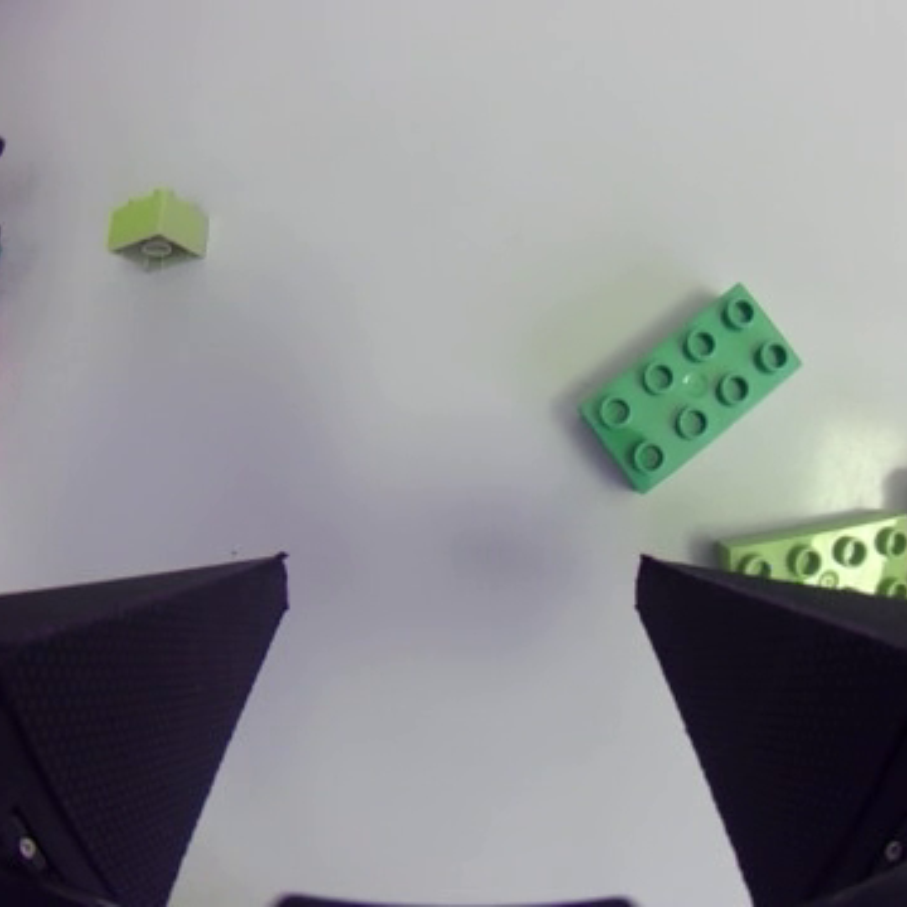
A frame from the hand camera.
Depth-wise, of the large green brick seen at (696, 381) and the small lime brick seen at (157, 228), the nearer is the large green brick.
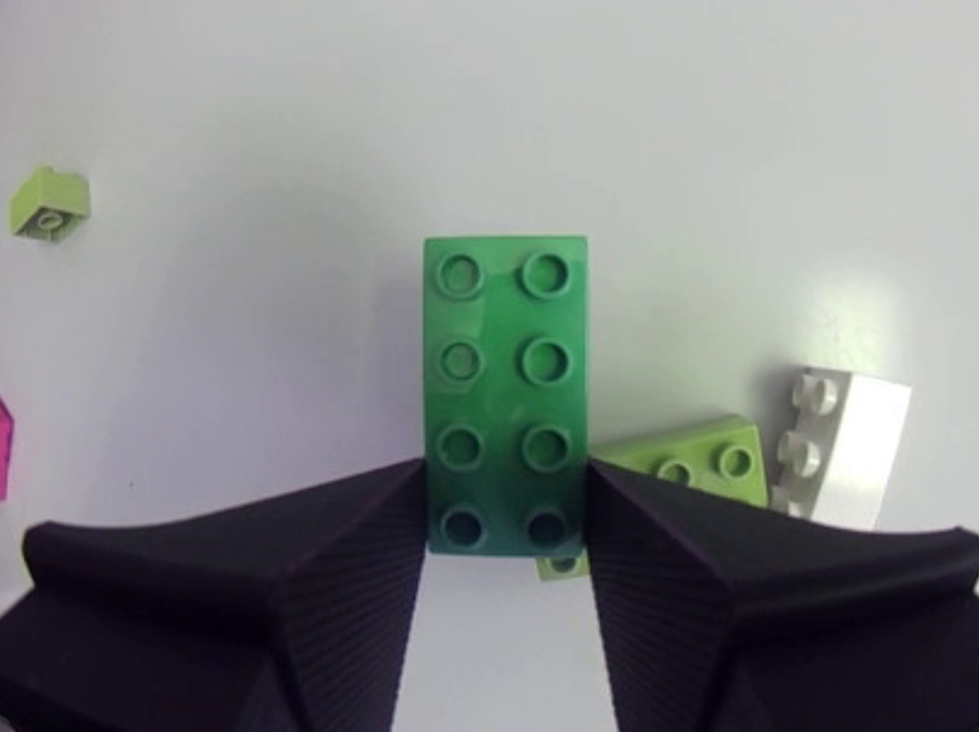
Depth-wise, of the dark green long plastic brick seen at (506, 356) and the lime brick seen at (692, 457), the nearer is the dark green long plastic brick.
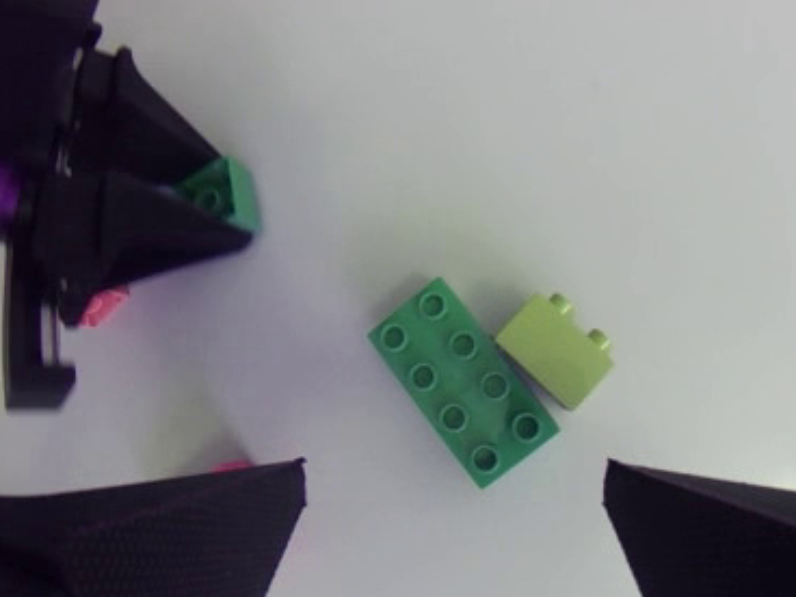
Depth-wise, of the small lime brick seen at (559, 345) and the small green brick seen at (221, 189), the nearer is the small lime brick.
